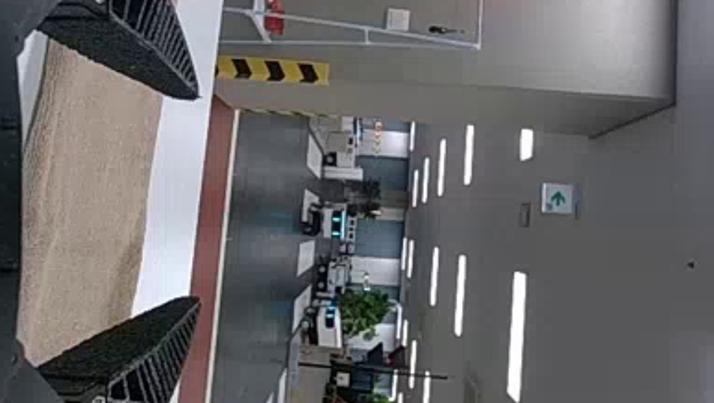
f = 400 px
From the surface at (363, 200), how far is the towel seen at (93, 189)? about 9.96 m
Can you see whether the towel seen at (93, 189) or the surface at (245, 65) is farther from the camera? the surface at (245, 65)
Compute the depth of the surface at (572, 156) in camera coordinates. about 3.22 m
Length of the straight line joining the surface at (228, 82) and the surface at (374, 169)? about 8.16 m
